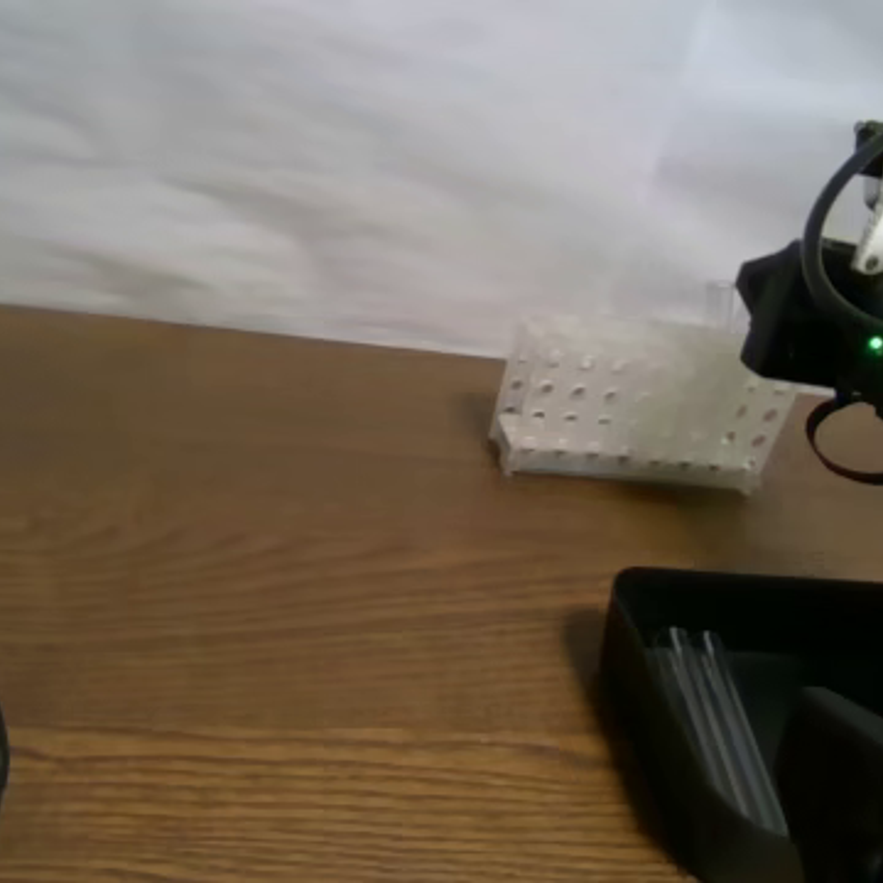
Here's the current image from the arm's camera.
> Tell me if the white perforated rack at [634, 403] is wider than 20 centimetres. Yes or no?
No.
